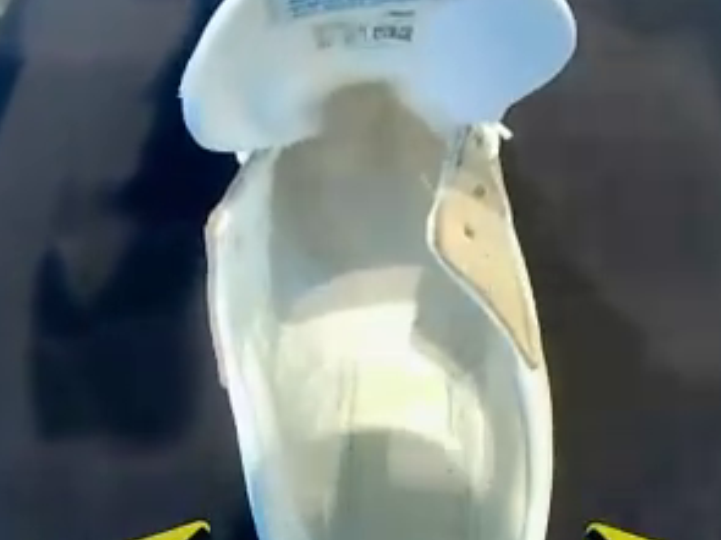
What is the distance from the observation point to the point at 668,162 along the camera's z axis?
0.812ft

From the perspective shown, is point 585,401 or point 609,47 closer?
point 585,401

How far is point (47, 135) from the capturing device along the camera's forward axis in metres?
0.278

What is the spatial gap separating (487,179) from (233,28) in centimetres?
8.1

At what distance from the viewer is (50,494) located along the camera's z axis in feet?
0.668

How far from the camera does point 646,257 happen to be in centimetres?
22.8

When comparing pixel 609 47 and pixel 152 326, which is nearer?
pixel 152 326

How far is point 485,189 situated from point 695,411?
6.55 inches

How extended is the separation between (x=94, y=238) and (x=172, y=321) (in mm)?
71

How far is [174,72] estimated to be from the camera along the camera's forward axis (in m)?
0.285

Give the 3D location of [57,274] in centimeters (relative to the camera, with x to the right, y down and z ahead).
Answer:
(-16.3, -0.3, 24.3)

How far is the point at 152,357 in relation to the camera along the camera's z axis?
224 mm

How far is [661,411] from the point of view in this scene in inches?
7.95

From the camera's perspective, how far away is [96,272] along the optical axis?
241 millimetres

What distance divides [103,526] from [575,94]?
33.4 centimetres

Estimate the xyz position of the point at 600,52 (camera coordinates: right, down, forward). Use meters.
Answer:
(0.144, -0.141, 0.277)

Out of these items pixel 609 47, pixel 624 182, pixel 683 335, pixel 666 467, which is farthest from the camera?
pixel 609 47

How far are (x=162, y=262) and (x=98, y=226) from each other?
4.9 cm

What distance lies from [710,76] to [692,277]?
159 mm

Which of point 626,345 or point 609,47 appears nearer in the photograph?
point 626,345

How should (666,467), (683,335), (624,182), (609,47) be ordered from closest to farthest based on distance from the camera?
(666,467)
(683,335)
(624,182)
(609,47)

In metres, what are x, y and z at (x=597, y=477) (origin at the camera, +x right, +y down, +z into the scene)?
(0.104, 0.089, 0.194)

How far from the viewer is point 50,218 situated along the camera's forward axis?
10.07 inches
